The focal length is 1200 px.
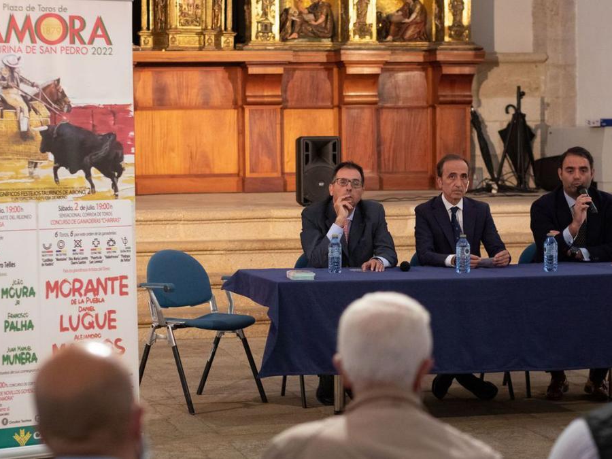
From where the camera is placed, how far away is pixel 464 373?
6.22 metres

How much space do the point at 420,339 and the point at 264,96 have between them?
33.3ft

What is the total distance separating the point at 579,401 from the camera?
6.39 m

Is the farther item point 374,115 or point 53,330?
point 374,115

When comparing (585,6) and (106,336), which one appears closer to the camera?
(106,336)

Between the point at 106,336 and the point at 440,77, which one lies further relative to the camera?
the point at 440,77

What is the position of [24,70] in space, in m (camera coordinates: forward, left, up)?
(4.94, 1.15, 0.65)

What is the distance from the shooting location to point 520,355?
19.1 ft

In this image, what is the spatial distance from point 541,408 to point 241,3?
768cm

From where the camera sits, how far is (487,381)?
670 cm

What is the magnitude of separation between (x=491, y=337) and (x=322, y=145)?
4828mm

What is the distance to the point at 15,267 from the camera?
4.99 m

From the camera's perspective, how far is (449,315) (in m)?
5.74

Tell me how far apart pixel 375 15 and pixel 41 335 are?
308 inches

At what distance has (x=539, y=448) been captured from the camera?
534 cm

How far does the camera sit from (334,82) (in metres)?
12.5

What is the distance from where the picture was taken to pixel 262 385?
21.7 feet

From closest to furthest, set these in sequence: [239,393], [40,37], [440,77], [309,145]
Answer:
[40,37]
[239,393]
[309,145]
[440,77]

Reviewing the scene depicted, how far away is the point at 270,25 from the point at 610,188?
3909mm

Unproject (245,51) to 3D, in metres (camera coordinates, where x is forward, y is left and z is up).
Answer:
(11.94, 0.60, 1.77)

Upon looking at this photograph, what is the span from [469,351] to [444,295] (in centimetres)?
30

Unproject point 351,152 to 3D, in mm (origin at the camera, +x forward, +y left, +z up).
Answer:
(12448, -468, 796)

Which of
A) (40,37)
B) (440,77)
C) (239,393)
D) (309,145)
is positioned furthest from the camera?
(440,77)
